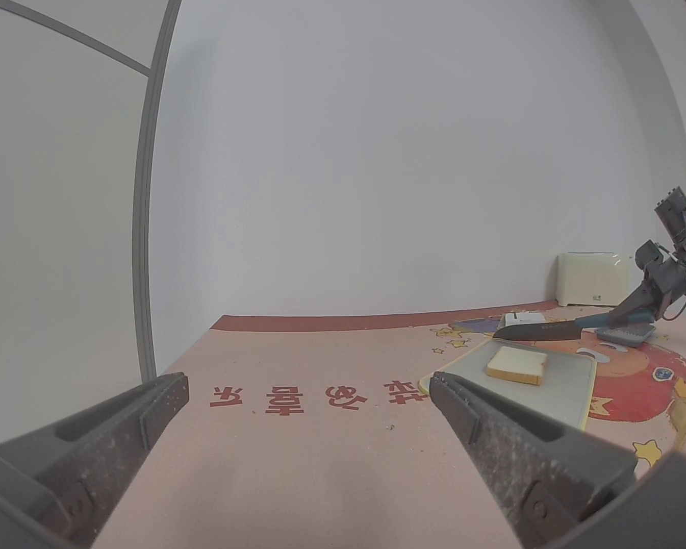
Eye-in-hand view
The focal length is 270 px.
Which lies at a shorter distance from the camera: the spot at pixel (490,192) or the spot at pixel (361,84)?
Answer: The spot at pixel (490,192) and the spot at pixel (361,84) differ in depth, and the closer of them is the spot at pixel (361,84).
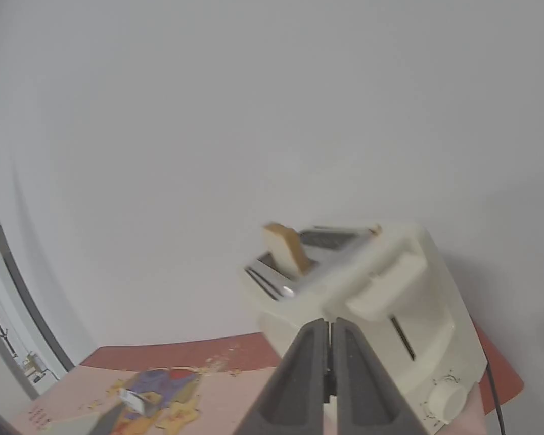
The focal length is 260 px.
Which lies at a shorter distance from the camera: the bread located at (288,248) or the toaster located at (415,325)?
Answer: The bread located at (288,248) and the toaster located at (415,325) differ in depth, and the closer of them is the toaster.
